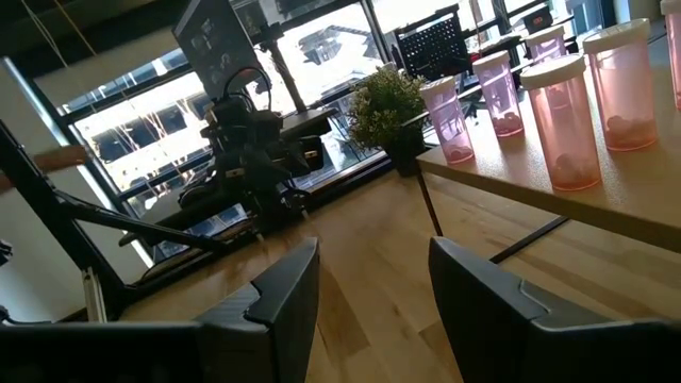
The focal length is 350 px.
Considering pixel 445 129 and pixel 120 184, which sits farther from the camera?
pixel 120 184

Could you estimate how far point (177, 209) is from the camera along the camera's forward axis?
3.555 feet

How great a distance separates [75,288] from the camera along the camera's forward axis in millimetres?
3039

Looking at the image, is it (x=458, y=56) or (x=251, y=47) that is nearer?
(x=251, y=47)

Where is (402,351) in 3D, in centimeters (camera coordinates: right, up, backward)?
(5.1, -14.7, -31.7)

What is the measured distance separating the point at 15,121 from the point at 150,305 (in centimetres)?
343.9

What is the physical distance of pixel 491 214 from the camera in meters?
0.460

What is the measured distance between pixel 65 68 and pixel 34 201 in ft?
11.195

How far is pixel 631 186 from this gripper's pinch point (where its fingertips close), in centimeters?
13.2

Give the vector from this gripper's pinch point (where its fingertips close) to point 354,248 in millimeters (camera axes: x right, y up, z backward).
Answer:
(1, -67, -419)

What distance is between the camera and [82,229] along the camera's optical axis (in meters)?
0.654

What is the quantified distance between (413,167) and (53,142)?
3.622 meters

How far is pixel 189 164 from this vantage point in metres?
3.571

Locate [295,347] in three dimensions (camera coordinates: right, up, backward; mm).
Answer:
(-11, -32, -72)

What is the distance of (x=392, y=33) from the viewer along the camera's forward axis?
2215 millimetres

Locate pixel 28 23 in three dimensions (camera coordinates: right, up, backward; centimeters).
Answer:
(-276.8, 145.6, -297.1)

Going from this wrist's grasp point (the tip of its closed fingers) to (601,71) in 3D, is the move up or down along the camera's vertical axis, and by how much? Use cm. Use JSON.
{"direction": "up", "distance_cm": 8.0}

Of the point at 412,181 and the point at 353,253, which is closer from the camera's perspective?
the point at 353,253

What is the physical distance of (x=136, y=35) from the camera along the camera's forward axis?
3.205 m

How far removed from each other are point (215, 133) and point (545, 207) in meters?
0.567

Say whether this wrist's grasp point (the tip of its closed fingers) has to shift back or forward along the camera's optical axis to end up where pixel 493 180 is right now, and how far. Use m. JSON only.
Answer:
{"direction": "forward", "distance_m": 0.114}

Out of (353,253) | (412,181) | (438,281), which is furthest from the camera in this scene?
(412,181)

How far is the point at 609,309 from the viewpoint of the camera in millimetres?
276

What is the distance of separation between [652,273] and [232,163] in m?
0.532

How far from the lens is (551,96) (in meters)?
0.155

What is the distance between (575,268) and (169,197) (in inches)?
53.81

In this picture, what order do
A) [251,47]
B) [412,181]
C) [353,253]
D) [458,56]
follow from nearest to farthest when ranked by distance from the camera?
1. [353,253]
2. [412,181]
3. [251,47]
4. [458,56]
